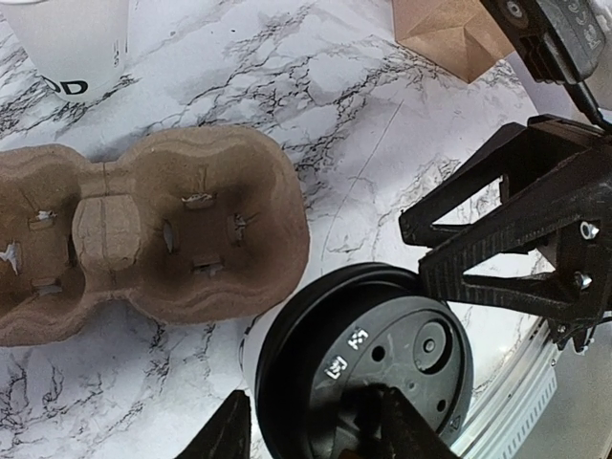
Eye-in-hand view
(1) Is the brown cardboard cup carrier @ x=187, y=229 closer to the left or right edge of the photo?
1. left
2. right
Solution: 1.
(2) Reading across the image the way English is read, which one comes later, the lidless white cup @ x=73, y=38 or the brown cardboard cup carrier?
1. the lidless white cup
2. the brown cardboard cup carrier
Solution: 2.
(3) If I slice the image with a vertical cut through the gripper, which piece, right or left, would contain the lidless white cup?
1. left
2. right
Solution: 1.
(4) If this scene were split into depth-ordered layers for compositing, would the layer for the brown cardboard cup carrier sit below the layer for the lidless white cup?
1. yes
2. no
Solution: 1.
